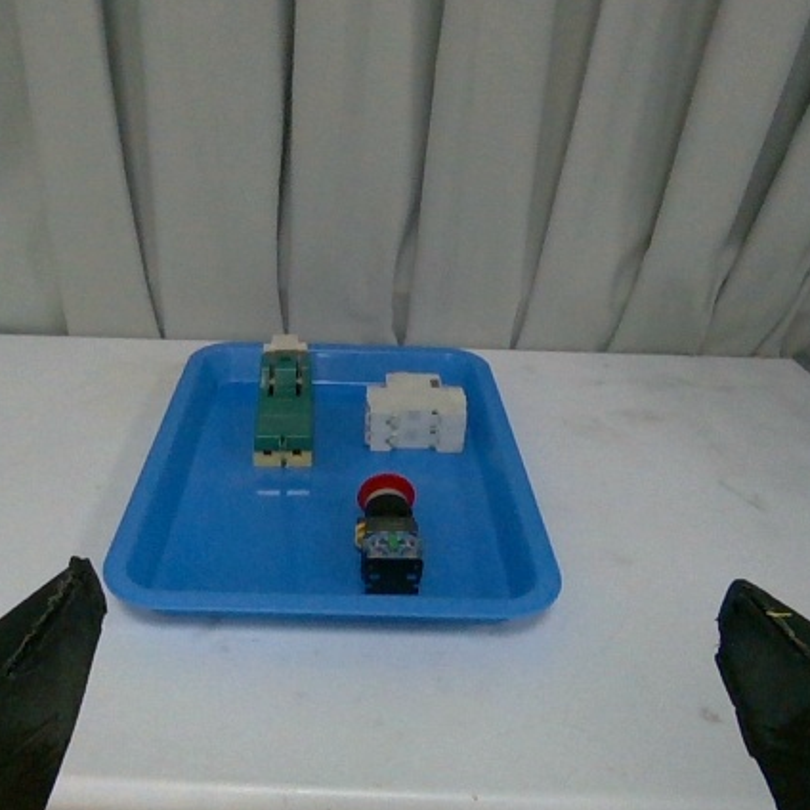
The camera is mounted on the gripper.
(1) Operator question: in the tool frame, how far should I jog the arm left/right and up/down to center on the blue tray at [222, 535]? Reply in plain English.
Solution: It's 8.0 cm to the left and 25.7 cm down.
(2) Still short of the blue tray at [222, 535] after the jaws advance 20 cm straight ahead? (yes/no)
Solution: Yes
